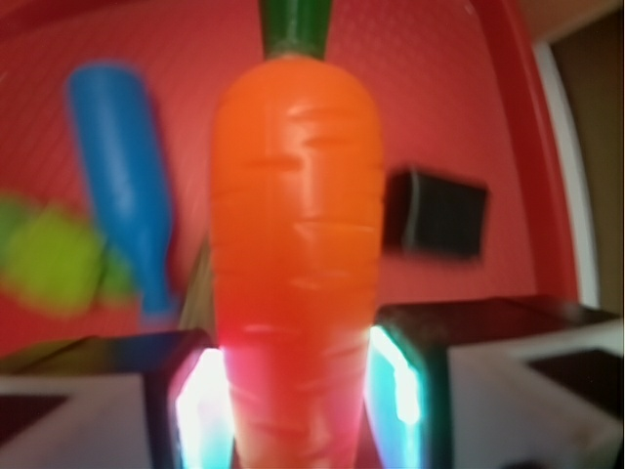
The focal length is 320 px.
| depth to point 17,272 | 11.6 cm |
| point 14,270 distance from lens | 11.6 cm |
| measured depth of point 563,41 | 18.4 cm |
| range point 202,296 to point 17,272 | 7.3 cm |
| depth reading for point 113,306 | 14.6 cm |
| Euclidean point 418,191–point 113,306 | 14.8 cm |
